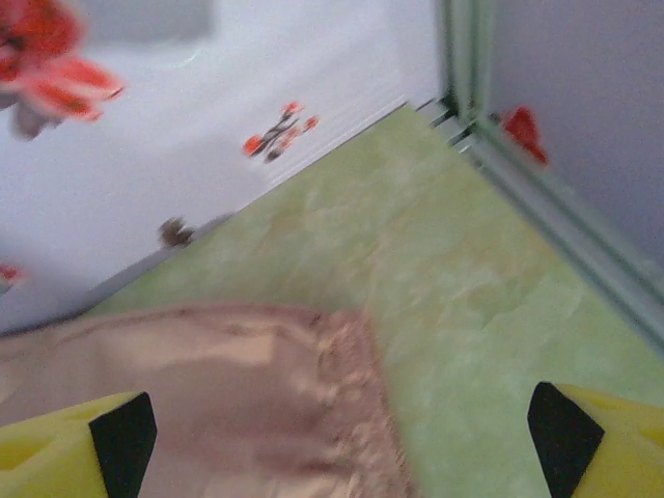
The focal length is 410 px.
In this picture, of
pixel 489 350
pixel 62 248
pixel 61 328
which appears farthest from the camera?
pixel 61 328

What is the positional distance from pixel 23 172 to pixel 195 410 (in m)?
0.217

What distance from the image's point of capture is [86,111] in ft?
0.875

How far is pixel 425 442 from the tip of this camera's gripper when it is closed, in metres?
0.215

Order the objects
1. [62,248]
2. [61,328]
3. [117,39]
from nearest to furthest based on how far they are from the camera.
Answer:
[117,39]
[62,248]
[61,328]

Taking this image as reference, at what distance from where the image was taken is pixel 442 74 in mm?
390

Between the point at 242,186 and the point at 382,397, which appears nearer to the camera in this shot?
the point at 382,397

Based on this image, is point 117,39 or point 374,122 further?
point 374,122

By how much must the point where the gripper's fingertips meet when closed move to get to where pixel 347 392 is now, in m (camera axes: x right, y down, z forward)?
(0.007, 0.064, 0.191)

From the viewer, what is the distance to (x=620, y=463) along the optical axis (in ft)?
0.215

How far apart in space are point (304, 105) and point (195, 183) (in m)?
0.117

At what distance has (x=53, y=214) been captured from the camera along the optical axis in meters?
0.311

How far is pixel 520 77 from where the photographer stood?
33.8 cm

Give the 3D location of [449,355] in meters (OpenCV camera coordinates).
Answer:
(0.084, 0.077, 0.294)

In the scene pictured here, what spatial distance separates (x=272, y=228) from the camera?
38.4cm

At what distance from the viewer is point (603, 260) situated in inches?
12.26

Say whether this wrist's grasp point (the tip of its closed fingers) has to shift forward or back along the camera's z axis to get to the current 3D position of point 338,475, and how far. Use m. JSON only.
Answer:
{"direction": "forward", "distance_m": 0.168}

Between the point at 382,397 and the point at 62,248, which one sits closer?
the point at 382,397

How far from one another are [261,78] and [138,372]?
26.7cm

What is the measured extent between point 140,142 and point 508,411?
0.325 m

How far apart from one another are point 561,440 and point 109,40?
0.295 m

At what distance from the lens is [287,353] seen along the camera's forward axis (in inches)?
12.51

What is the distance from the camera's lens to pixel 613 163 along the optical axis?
0.976 ft

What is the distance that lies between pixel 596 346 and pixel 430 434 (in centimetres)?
12.7

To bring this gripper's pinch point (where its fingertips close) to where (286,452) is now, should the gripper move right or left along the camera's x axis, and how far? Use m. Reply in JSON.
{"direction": "left", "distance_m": 0.035}

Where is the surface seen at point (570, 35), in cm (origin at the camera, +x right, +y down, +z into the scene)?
(15.7, -14.3, 26.7)

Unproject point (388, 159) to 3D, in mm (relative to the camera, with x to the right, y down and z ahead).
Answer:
(50, -85, 379)
